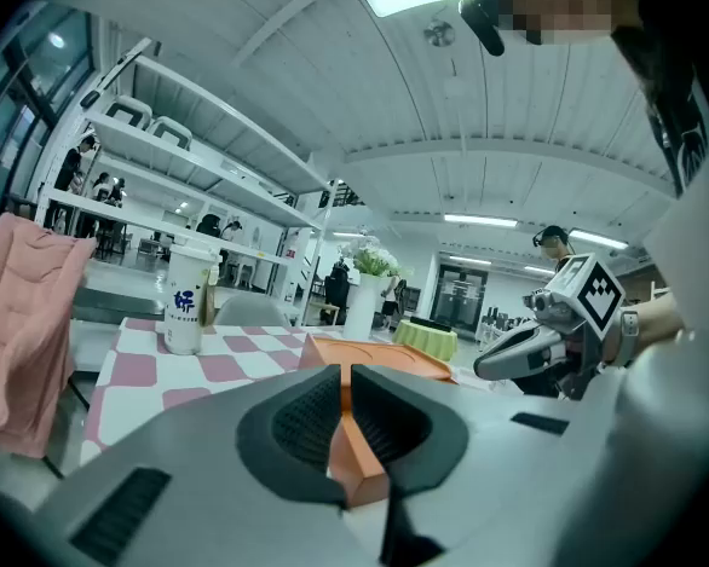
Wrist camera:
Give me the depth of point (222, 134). 38.4 in
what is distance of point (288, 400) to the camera 2.5 in
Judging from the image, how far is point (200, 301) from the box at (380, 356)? 12.8 in
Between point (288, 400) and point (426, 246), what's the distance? 190.1 in
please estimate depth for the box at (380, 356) 13.0 in
